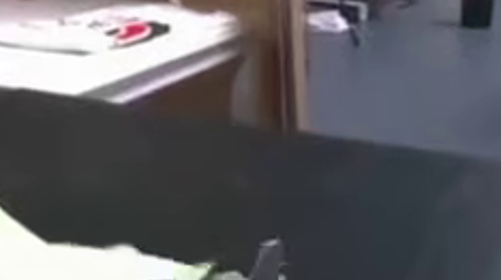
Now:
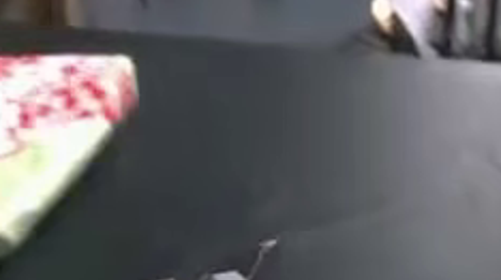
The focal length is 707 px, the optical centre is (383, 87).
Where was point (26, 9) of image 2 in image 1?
[255, 75]
